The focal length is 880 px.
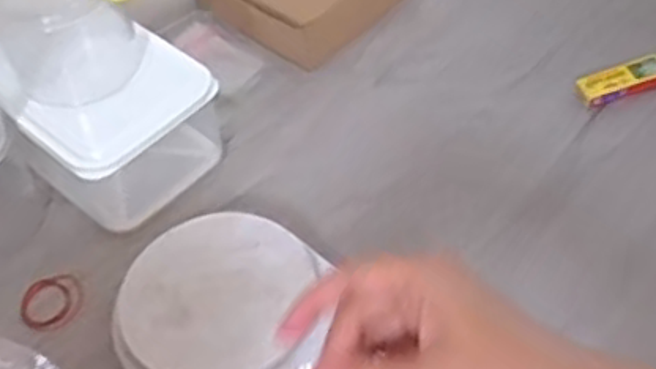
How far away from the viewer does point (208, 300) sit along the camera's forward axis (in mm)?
623

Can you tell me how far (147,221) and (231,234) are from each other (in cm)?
9.5

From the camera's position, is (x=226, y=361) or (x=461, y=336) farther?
(x=226, y=361)

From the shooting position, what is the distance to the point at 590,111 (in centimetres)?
74.3

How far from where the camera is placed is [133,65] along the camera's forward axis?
2.304 ft

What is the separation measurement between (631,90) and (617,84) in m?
0.013

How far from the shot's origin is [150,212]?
0.722 meters

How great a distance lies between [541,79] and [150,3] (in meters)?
0.400

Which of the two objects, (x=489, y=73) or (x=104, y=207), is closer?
(x=104, y=207)

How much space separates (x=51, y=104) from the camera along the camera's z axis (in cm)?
68.9

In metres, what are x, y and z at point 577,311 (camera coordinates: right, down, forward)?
(0.183, 0.092, 0.655)

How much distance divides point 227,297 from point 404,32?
0.343 meters

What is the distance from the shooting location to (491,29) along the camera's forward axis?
84.7 cm

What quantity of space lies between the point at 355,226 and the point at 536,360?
1.132 ft

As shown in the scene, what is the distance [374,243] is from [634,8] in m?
0.362

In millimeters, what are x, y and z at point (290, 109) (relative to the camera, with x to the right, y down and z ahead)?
(-32, -66, 769)

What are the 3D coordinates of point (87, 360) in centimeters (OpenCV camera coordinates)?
(-16.7, 12.1, 64.7)

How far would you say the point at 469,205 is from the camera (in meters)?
0.687

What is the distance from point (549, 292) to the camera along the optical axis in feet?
2.173

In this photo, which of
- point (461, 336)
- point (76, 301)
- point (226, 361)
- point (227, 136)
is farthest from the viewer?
point (227, 136)

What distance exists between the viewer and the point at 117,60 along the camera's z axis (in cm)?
70.5

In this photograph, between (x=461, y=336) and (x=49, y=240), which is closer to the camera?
(x=461, y=336)

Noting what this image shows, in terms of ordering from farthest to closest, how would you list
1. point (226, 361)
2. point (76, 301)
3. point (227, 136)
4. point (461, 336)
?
point (227, 136), point (76, 301), point (226, 361), point (461, 336)
